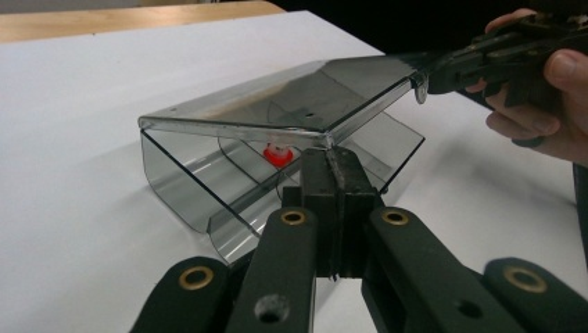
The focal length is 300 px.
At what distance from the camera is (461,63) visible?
0.22m

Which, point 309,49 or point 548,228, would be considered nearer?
point 548,228

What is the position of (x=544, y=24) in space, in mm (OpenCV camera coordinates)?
(192, -109, 229)

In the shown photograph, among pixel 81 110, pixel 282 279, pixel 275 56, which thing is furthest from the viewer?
pixel 275 56

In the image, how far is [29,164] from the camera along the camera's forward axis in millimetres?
182

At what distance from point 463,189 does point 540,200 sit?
10.1cm

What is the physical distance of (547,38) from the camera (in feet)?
0.74

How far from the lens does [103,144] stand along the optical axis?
0.21 m

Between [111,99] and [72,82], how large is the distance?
0.04 meters

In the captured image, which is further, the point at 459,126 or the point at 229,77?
the point at 459,126

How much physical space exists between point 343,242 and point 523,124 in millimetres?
274

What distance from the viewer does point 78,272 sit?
14.8 centimetres

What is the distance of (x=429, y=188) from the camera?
282 mm

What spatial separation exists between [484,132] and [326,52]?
24.9cm

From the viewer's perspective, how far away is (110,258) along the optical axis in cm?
15.7

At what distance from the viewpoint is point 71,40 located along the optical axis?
0.29 m

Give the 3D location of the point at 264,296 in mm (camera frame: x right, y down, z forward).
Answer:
(-5, 21, 48)

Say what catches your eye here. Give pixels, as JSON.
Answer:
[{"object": "raised lid", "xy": [290, 93]}]
